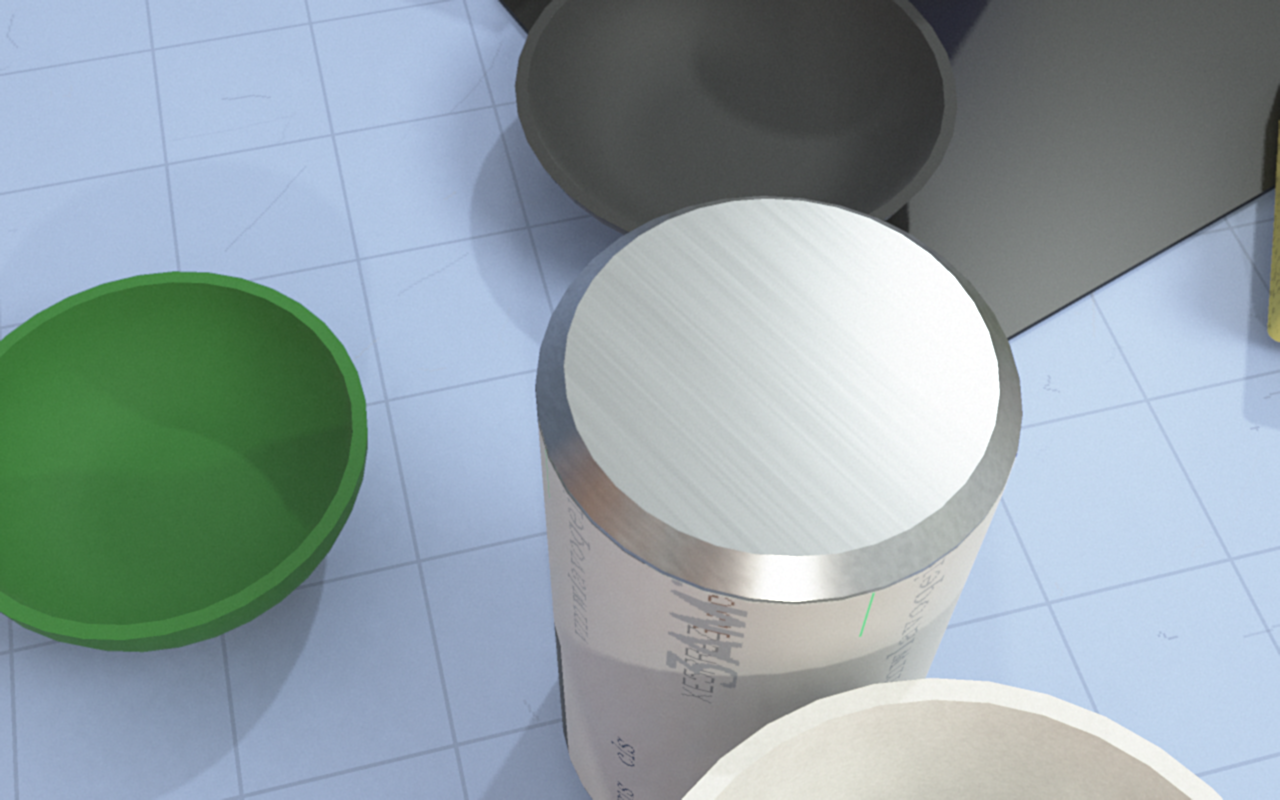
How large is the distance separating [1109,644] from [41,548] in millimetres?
221

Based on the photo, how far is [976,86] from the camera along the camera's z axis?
400 millimetres

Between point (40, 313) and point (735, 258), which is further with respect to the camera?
point (40, 313)

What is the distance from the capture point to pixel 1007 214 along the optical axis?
37.6 centimetres

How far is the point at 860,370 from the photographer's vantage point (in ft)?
0.671

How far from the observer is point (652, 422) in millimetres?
200

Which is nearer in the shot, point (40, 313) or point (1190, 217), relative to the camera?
point (40, 313)

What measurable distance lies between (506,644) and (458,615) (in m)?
0.012

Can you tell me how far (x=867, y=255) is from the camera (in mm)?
215

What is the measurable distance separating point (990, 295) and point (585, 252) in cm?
9.7

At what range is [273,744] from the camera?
30.2 cm

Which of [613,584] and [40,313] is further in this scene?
[40,313]

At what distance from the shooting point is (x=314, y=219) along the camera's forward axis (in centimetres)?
37.6

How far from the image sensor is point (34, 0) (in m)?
0.417

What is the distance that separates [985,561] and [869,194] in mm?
95

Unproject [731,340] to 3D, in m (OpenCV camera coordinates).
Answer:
(0.012, -0.008, 0.207)

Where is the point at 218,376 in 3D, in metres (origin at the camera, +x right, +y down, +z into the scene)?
(-0.093, -0.005, 0.338)
